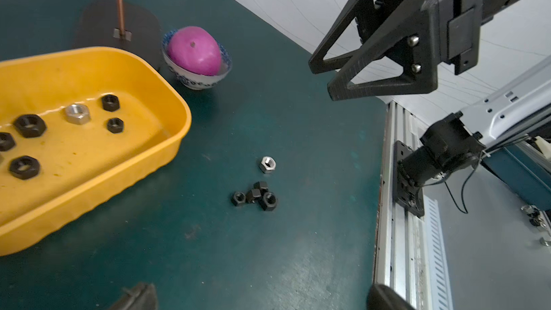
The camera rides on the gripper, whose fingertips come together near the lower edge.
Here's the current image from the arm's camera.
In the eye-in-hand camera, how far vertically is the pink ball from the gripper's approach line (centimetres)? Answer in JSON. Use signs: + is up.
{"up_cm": 8.7}
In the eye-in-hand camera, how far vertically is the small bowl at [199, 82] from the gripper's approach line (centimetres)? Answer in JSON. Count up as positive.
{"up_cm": 4.1}
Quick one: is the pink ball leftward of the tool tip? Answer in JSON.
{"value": true}
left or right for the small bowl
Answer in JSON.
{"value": "left"}
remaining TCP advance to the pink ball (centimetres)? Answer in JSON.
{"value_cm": 31.7}
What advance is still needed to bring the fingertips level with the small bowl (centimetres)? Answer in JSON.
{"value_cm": 32.3}
